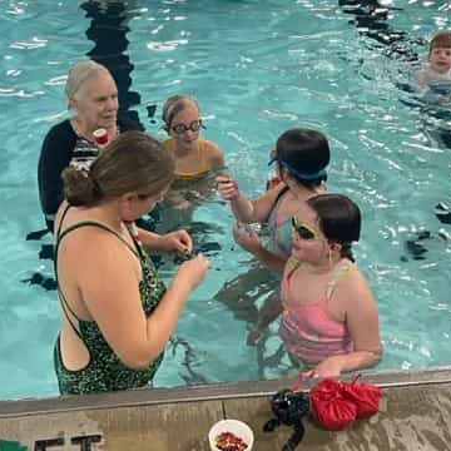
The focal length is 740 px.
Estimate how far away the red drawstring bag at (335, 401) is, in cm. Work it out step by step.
Edge pixels: (333, 378), (333, 430)
Actual size ≈ 20.0 cm
Size in the image = 430 - 378 = 52 px
Distance from the camera = focal length × actual size / size in the image = 740 × 20.0 / 52 = 284.6 cm
